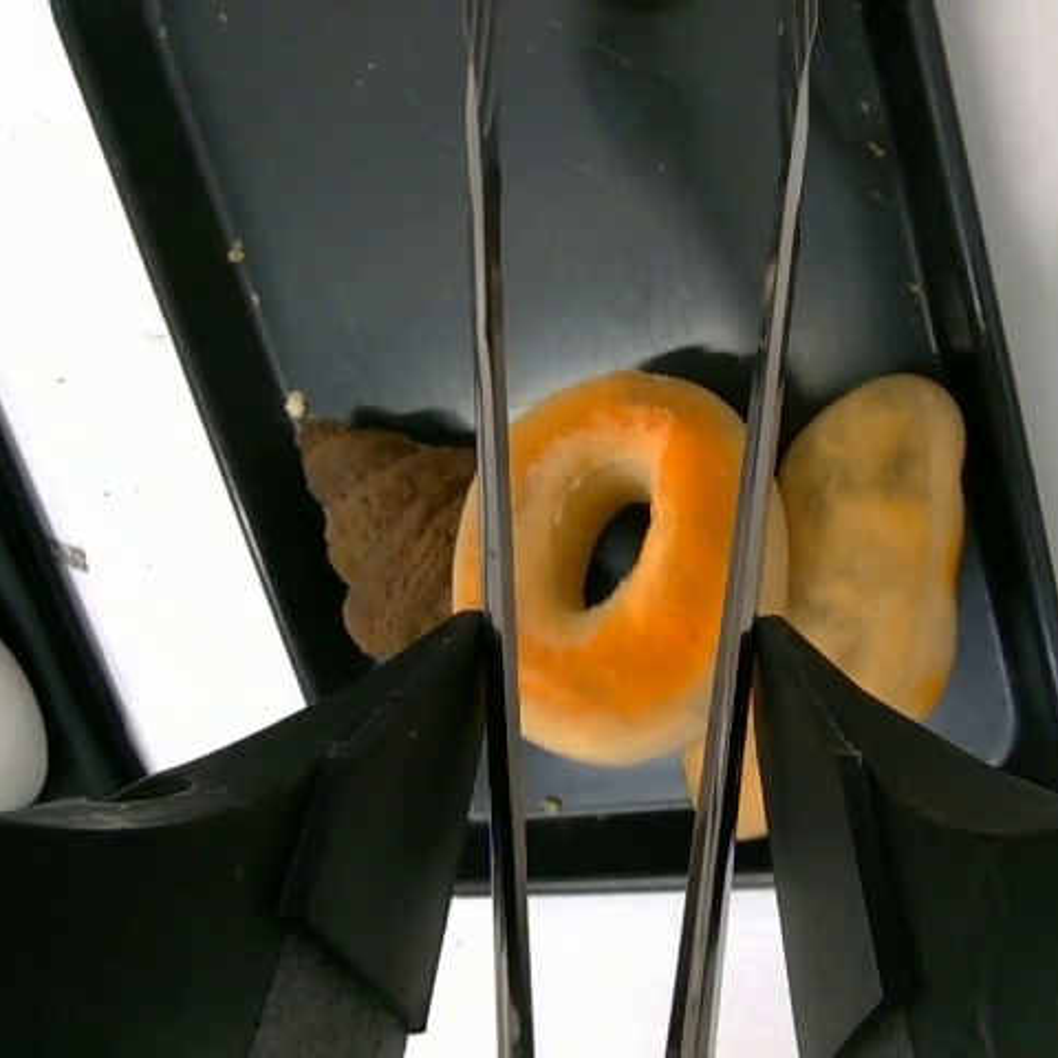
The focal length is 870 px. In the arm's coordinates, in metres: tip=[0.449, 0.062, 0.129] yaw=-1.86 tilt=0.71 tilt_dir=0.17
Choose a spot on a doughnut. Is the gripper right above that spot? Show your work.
Doughnut: pixel (616, 673)
Where the gripper would land: (708, 558)
Offset right in the image ≈ -0.017 m
Offset up in the image ≈ -0.026 m
Image right, in the arm's axes = (cos(yaw), sin(yaw)) = (cos(-1.86), sin(-1.86)) = (-0.285, -0.958)
Image up, in the arm's axes = (-sin(yaw), cos(yaw)) = (0.958, -0.285)
Move = offset right * image right + offset up * image up = -0.017 * (-0.285, -0.958) + (-0.026) * (0.958, -0.285) = (-0.020, 0.024) m
Target = tip + move = (0.449, 0.062) + (-0.020, 0.024) = (0.429, 0.086) m
Length of the move = sqrt((-0.020)^2 + 0.024^2) = 0.031 m
Lined up (within 0.02 m)? 0.031 >= 0.02, so no
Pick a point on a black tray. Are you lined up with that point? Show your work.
Black tray: pixel (283, 133)
Where the gripper would land: (708, 558)
Offset right in the image ≈ -0.158 m
Offset up in the image ≈ 0.108 m
Image right, in the arm's axes = (cos(yaw), sin(yaw)) = (cos(-1.86), sin(-1.86)) = (-0.285, -0.958)
Image up, in the arm's axes = (-sin(yaw), cos(yaw)) = (0.958, -0.285)
Move = offset right * image right + offset up * image up = -0.158 * (-0.285, -0.958) + 0.108 * (0.958, -0.285) = (0.148, 0.121) m
Target = tip + move = (0.449, 0.062) + (0.148, 0.121) = (0.597, 0.183) m
Length of the move = sqrt(0.148^2 + 0.121^2) = 0.191 m
Lined up (within 0.02 m)? 0.191 >= 0.02, so no
